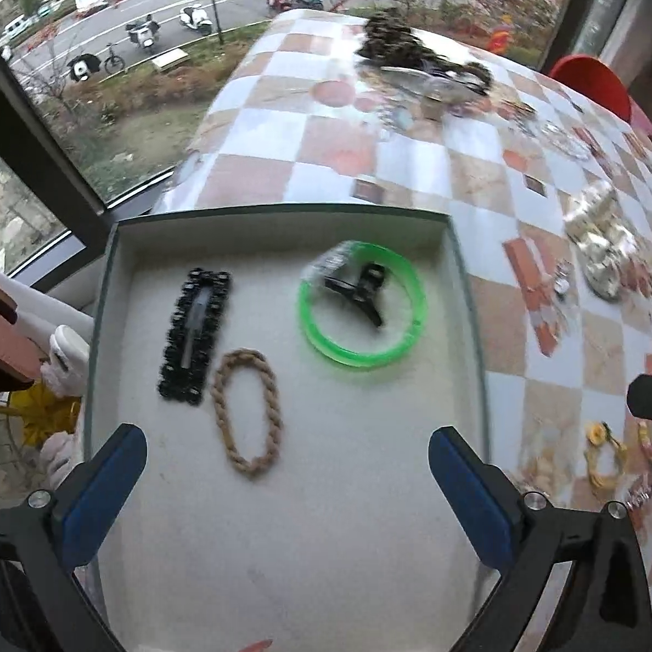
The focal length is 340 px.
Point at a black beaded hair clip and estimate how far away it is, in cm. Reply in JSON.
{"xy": [198, 313], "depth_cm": 19.4}
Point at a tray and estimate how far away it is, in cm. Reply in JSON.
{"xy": [341, 555], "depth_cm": 15.8}
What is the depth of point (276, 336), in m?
0.197
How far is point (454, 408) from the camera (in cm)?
18.1
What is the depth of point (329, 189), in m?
0.232
